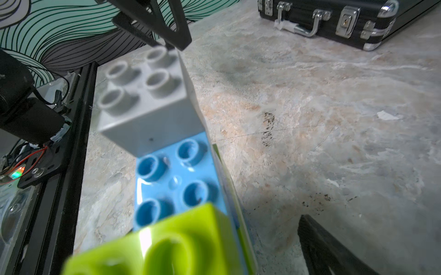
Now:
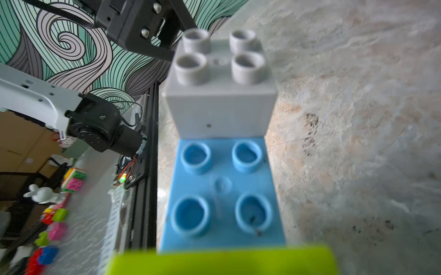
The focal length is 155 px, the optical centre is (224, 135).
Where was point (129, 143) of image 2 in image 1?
[40, 124]
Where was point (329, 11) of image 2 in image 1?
[280, 40]
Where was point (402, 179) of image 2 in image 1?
[334, 163]
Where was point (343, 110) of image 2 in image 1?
[292, 112]
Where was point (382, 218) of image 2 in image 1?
[322, 193]
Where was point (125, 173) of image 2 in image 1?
[22, 167]
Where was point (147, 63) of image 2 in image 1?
[83, 37]
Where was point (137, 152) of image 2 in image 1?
[52, 139]
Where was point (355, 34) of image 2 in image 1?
[299, 60]
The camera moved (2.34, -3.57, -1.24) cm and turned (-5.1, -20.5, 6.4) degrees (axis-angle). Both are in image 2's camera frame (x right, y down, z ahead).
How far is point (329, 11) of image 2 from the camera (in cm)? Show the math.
Same point in image 1: (280, 40)
Lens distortion: small, but non-square pixels can throw off triangulation
Depth ~ 27.3 cm
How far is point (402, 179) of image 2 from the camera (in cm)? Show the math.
Same point in image 1: (334, 163)
Lens distortion: small
With the camera's turn undone = (334, 163) rotated by (5.1, 20.5, -6.4) degrees = (453, 136)
Disparity in x = 453 - 402 = 51 px
Pixels from centre = 453 - 224 = 229 px
Depth = (focal length * move right - pixels from centre * move ahead) / disparity = (155 * 2.34 - 229 * (-1.24)) / 51 = (362.7 - (-283.96)) / 51 = 646.66 / 51 = 12.7 cm
